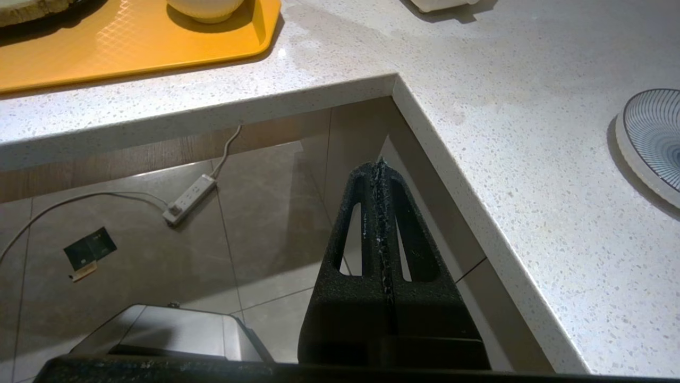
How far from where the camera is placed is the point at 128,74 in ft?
1.189

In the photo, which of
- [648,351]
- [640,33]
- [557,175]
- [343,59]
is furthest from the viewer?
[640,33]

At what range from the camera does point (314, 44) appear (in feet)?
1.372

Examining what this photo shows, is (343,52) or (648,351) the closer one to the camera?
(648,351)

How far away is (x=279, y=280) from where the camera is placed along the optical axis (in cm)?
111.8

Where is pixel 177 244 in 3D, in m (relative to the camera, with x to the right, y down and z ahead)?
(-0.545, 0.169, 1.133)

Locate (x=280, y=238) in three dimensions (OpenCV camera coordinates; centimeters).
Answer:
(-21.2, 15.5, 119.0)

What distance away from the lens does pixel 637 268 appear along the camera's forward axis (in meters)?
0.305

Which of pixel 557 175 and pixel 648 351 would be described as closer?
pixel 648 351

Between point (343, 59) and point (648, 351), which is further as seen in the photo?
point (343, 59)

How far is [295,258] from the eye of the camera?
1163 millimetres

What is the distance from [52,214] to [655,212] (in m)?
1.509

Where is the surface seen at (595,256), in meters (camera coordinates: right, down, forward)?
(0.231, 0.057, 0.306)

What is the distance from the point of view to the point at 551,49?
17.60 inches

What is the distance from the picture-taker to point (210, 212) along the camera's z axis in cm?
120.8

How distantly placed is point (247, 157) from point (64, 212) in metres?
0.636

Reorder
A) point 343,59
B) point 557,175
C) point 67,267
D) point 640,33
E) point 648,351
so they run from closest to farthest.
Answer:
point 648,351
point 557,175
point 343,59
point 640,33
point 67,267

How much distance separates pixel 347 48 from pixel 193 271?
3.074 ft

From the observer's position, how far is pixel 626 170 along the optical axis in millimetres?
358

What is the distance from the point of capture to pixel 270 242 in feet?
3.866

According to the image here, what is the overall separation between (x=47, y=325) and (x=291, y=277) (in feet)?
2.299

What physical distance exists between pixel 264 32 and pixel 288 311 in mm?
868

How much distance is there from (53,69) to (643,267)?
0.626 meters
